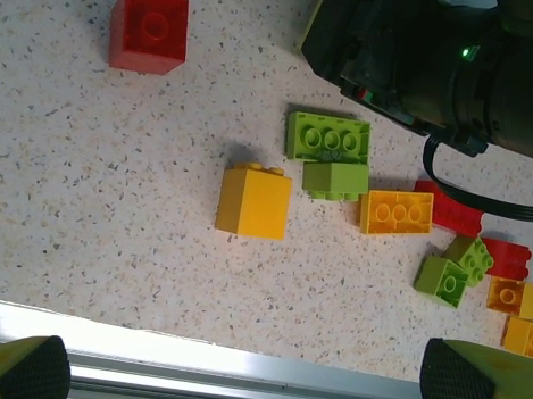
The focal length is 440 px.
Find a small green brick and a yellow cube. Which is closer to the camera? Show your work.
Small green brick: pixel (441, 279), depth ≈ 34.3 cm
Yellow cube: pixel (255, 192), depth ≈ 25.6 cm
Comparison: 25.6 < 34.3
Answer: yellow cube
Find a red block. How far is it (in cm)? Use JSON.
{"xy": [149, 19], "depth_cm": 21.5}
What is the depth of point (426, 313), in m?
0.37
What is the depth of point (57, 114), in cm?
23.6
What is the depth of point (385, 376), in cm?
35.4
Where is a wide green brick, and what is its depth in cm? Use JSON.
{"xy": [315, 136], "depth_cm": 30.0}
